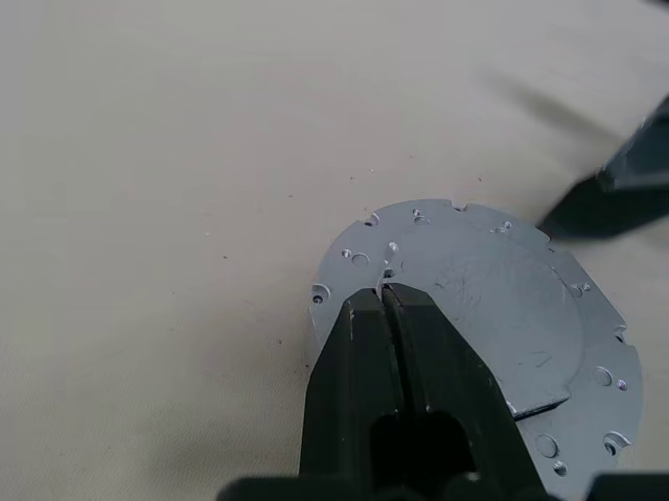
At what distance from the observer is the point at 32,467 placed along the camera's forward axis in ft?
0.336

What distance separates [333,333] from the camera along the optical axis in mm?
80

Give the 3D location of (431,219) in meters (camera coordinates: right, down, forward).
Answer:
(0.031, -0.010, 0.133)

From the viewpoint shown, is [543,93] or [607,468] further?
[543,93]

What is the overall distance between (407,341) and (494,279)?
2.43 inches

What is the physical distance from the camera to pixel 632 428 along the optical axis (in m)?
0.097

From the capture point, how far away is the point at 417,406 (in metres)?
0.060

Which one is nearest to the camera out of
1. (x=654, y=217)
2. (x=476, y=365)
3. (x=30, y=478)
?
(x=476, y=365)

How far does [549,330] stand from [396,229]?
5.2 cm

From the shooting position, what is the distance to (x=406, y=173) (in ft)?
0.616

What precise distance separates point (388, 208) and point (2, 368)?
0.402 ft

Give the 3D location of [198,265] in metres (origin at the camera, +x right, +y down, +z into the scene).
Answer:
(-0.048, 0.005, 0.145)

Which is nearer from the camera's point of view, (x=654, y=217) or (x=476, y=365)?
(x=476, y=365)

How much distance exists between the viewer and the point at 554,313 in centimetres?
11.5

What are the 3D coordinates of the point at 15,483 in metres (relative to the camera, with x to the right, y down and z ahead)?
(-0.079, 0.057, 0.100)

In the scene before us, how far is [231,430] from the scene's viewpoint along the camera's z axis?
11.5 cm

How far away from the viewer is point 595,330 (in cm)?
11.2

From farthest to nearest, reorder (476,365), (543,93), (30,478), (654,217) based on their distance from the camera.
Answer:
1. (543,93)
2. (654,217)
3. (30,478)
4. (476,365)

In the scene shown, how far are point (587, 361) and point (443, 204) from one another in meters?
0.062

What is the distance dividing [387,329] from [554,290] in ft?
0.227

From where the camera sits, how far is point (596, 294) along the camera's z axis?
0.394 ft

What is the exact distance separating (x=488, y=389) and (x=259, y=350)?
83 millimetres

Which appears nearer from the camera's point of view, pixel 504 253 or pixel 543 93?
pixel 504 253
